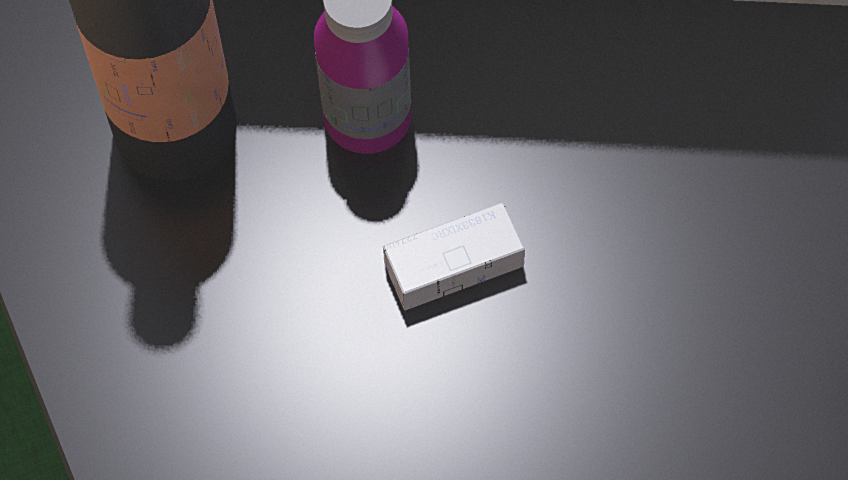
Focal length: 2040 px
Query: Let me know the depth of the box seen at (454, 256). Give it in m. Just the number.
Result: 0.938
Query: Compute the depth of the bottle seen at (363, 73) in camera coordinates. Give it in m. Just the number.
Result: 0.917
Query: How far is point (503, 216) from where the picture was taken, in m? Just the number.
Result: 0.946
